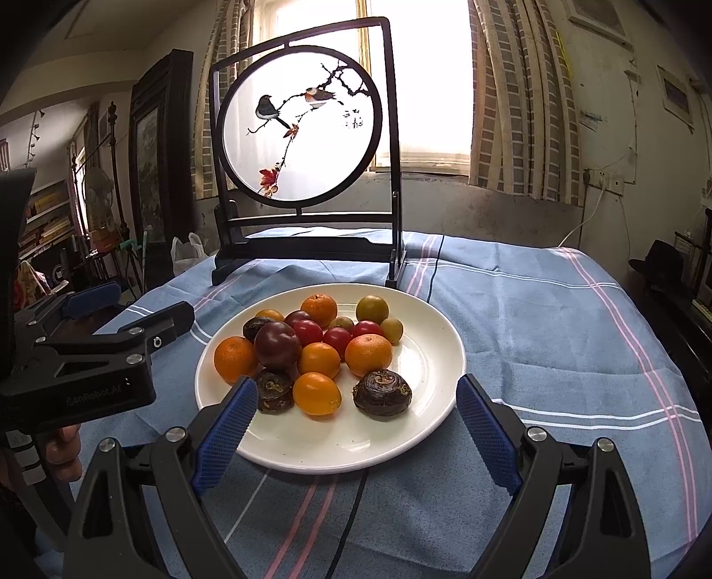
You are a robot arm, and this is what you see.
Q: Can the hand, opened 10 cm, get around the dark wrinkled fruit at (382, 393)?
A: yes
Q: The orange at (369, 352) and the white plate at (347, 441): distance (centimeters)? Answer in a sentence.
A: The white plate at (347, 441) lies at a distance from the orange at (369, 352) of about 7.8 cm.
Q: What's the depth of the dark wrinkled fruit at (382, 393) in this frame (centimeters)? Answer in a sentence.
A: Measured from the camera, the dark wrinkled fruit at (382, 393) is 20.1 cm away.
